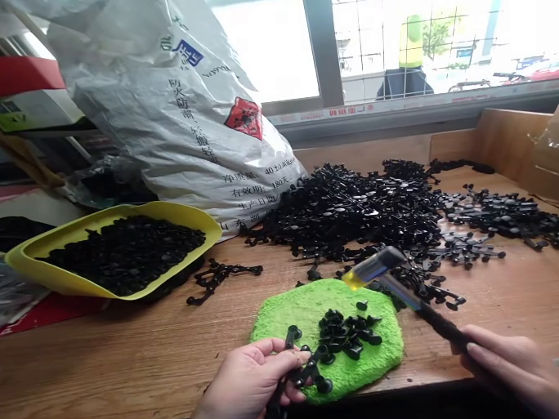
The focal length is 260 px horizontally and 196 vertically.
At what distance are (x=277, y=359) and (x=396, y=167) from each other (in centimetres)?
71.2

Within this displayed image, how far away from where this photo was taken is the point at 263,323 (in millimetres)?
318

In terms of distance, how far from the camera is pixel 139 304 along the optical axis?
47.6cm

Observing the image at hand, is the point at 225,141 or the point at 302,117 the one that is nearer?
the point at 225,141

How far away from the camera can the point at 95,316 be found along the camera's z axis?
0.47 meters

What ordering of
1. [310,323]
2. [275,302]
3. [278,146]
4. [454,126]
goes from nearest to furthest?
1. [310,323]
2. [275,302]
3. [278,146]
4. [454,126]

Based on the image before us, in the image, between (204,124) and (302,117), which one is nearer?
(204,124)

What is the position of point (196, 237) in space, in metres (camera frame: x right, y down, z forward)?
(-0.162, 0.081, 0.567)

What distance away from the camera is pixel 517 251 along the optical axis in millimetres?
352

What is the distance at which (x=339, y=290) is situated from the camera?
337mm

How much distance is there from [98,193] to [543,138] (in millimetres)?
1114

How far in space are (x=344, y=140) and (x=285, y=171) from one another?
0.47m

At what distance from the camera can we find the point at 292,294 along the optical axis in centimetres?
35.6

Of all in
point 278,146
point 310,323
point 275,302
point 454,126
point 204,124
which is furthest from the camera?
point 454,126

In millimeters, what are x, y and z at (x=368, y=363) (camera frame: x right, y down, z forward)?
(89, 212, 223)

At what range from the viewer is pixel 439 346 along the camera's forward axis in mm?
237

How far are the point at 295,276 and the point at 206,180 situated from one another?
306 millimetres

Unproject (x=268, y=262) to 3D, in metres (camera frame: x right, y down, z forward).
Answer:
(-0.019, 0.138, 0.496)

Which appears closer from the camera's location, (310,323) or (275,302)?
(310,323)

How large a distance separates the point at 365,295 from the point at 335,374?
0.13 m

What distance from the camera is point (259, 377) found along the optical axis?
0.19 m

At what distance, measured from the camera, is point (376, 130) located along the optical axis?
34.26 inches

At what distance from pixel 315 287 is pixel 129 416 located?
0.899ft
